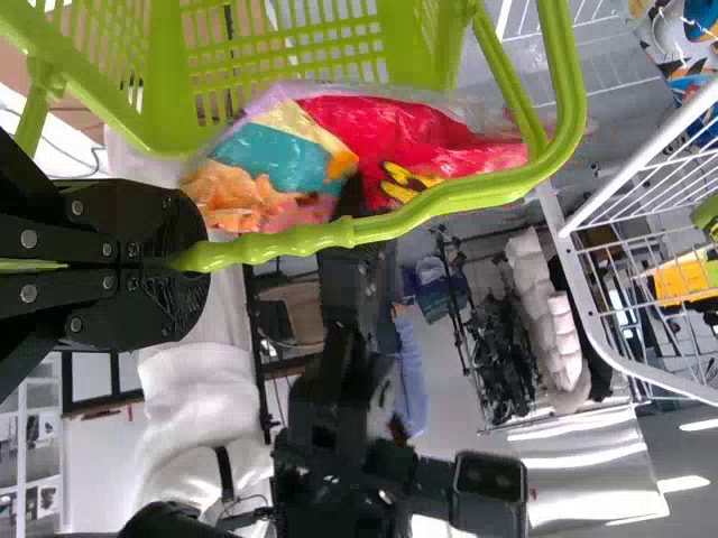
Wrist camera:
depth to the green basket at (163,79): 33.0 cm
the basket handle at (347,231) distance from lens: 16.1 cm
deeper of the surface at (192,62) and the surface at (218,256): the surface at (192,62)
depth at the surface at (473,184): 15.6 cm
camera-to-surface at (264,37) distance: 35.3 cm
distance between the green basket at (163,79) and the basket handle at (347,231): 25.6 cm
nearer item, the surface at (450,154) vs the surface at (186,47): the surface at (450,154)
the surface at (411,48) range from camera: 33.6 cm
